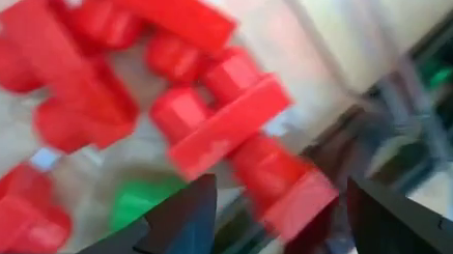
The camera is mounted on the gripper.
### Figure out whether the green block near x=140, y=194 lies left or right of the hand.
left

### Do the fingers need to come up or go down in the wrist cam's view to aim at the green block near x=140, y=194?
down

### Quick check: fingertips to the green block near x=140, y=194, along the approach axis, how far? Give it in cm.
4.9

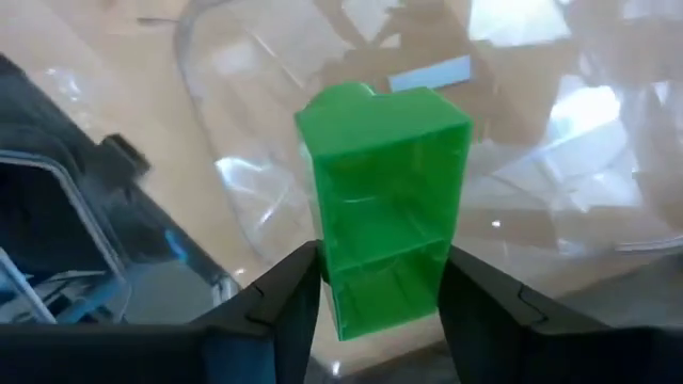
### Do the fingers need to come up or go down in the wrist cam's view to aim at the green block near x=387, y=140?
up

